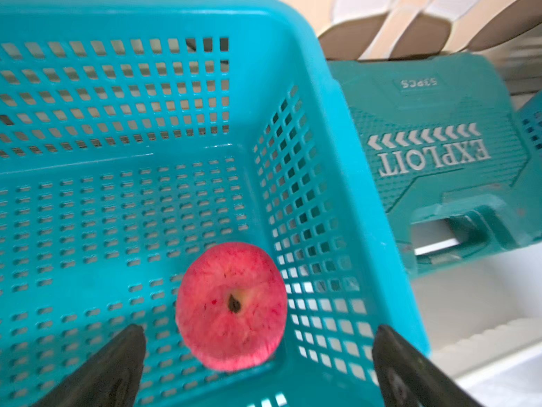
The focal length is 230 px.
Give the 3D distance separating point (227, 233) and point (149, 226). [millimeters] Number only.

65

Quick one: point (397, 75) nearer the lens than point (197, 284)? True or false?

false

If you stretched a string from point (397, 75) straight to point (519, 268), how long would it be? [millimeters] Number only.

231

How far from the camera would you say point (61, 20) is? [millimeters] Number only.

114

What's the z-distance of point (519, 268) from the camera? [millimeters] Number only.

260

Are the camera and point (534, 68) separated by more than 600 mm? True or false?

false

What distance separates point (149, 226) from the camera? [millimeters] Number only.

189

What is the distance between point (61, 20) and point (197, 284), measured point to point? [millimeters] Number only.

147

